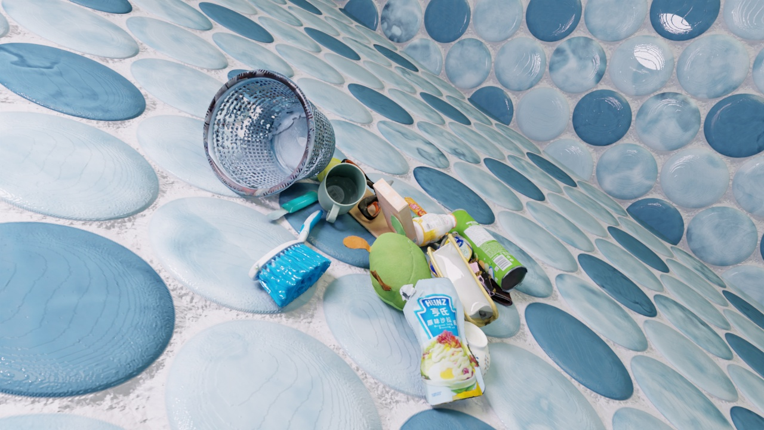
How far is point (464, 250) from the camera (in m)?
1.147
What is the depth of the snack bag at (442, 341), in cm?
83.7
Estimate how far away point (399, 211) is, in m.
1.081
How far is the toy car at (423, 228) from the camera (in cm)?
123.8
